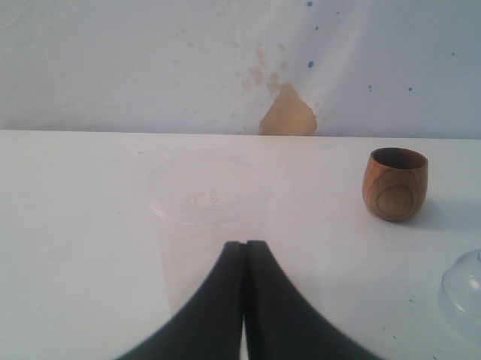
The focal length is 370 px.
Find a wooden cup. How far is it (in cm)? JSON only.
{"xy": [396, 184], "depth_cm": 43.8}
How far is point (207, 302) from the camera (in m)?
0.079
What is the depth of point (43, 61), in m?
0.752
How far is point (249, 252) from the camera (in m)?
0.105
